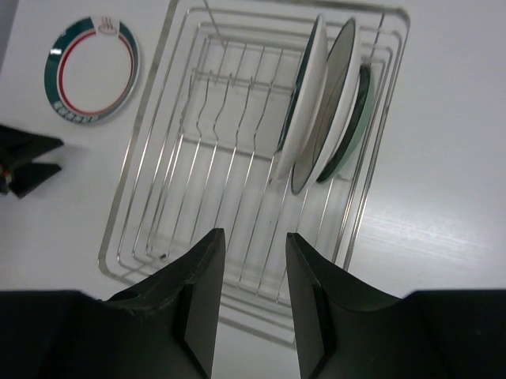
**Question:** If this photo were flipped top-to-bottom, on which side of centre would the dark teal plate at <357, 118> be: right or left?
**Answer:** right

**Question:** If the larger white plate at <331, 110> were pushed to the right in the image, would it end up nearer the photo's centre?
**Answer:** no

